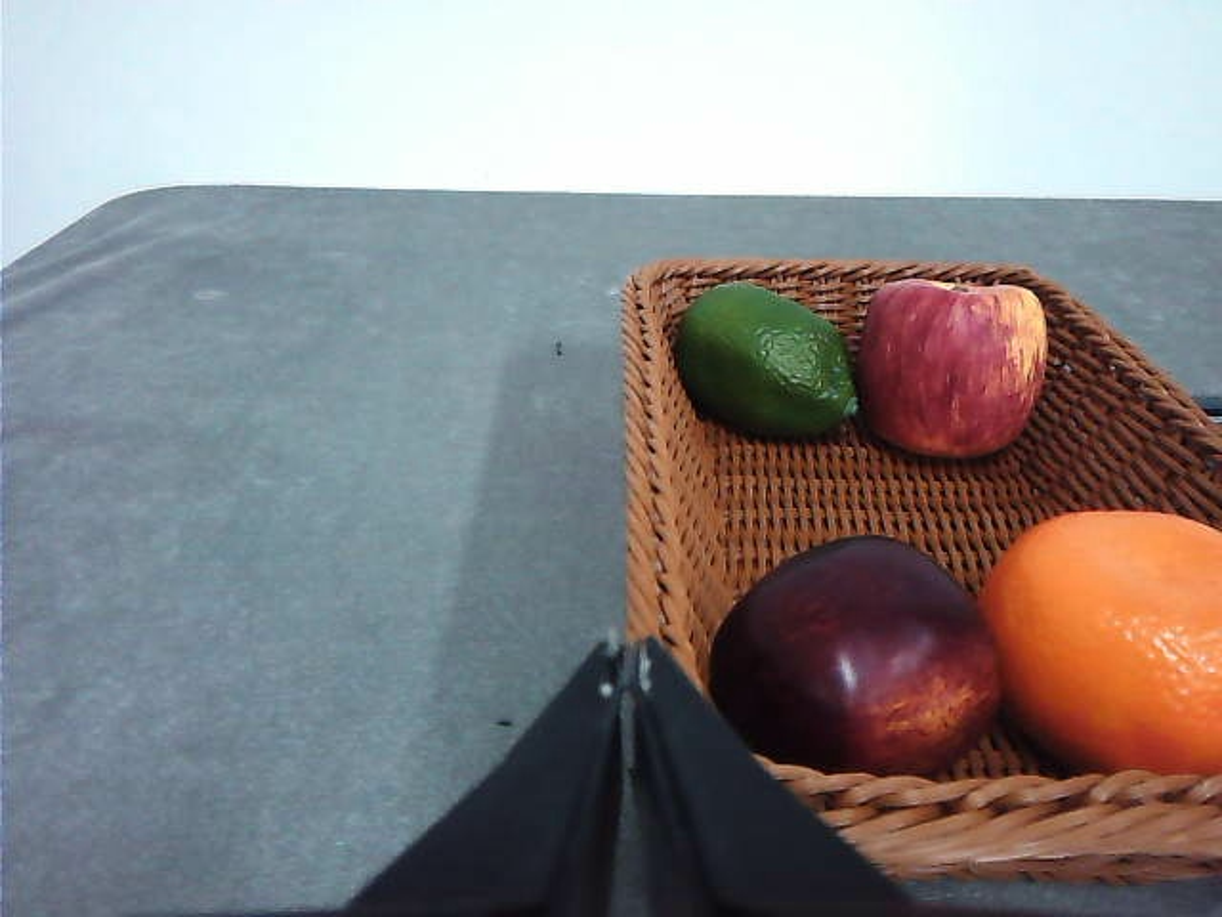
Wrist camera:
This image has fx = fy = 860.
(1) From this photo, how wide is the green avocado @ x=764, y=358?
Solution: about 6 cm
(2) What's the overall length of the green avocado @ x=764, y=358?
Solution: about 8 cm
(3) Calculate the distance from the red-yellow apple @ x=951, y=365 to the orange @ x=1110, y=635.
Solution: about 14 cm
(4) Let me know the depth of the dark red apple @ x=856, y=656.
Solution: about 20 cm
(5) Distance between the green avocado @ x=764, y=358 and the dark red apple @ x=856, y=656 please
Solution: about 17 cm
